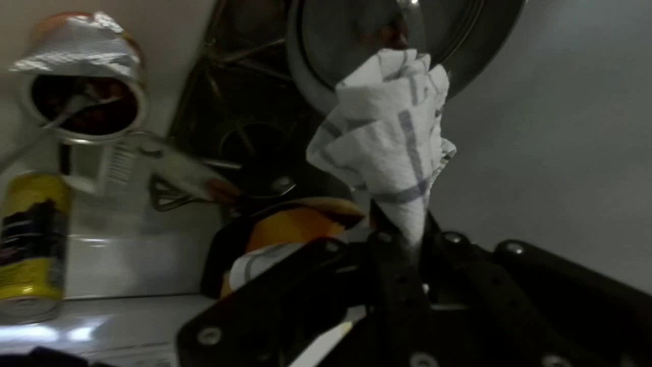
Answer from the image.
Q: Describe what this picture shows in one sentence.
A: A black gripper holds a crumpled white cloth with grey stripes above a dim, cluttered stovetop with a lidded pan, an opened container and a yellow can.
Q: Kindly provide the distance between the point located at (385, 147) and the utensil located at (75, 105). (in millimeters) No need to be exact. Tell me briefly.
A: Just about 282 mm.
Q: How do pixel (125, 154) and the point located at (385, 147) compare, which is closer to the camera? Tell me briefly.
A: The point located at (385, 147), I think.
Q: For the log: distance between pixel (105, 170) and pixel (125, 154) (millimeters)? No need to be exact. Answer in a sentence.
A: My estimate is 29 mm.
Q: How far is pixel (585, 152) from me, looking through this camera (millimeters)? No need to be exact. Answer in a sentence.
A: I'd estimate 486 mm.
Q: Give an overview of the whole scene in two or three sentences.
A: The view looks down on a dimly lit, cluttered cooking area, with a round pan under a lid at the top and a dark stove surface beside it. On the left are an opened container with a utensil in it and a yellow and black can lying on a pale surface. In front, a black gripper holds a bunched white cloth with grey stripes.
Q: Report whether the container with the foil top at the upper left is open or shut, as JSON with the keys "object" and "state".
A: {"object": "container with foil top", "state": "open"}
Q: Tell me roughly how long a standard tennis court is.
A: A standard tennis court is about 23.8 metres (78 feet) long.
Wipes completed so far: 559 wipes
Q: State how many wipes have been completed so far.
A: 559 wipes
